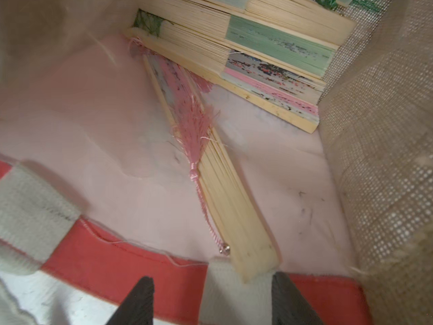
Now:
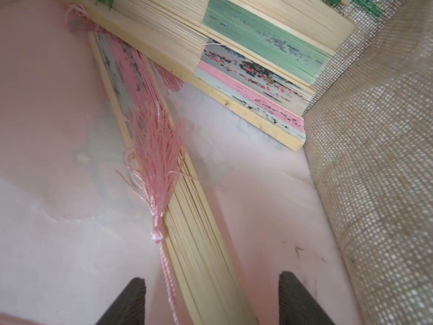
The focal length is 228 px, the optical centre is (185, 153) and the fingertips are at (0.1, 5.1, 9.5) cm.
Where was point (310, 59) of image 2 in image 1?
[317, 55]
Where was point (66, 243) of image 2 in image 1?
[133, 190]
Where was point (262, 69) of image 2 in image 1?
[277, 68]
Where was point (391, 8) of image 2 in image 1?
[388, 3]
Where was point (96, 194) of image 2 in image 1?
[151, 164]
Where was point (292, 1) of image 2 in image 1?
[297, 11]
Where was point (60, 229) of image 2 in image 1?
[130, 181]
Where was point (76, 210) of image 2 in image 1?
[139, 172]
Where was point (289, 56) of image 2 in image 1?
[298, 55]
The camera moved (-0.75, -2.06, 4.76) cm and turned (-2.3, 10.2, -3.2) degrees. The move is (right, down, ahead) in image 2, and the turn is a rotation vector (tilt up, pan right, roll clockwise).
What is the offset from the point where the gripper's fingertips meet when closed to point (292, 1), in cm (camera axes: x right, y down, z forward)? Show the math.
Same point in image 1: (297, 11)
Lens distortion: small
Corrected for the turn = (297, 11) rotated by (2.3, -10.2, 3.2) degrees = (260, 14)
Parallax in x = 260 − 292 = -32 px
Pixels from centre = 260 − 185 = 75 px
Depth = (focal length × move right − pixels from centre × move ahead) ÷ parallax = (228 × (-0.75) − 75 × 4.76) ÷ (-32) = (-171 − 357) ÷ (-32) = -528 ÷ (-32) = 16.5 cm
Right of the camera ≈ 7.8 cm
Down from the camera ≈ -10.3 cm
From the fingertips = (right, down, depth) − fingertips = (7.8, -10.3, 16.5) − (0.1, 5.1, 9.5) = (7.7, -15.4, 7.0) cm
Is that point where the fingertips would close? no
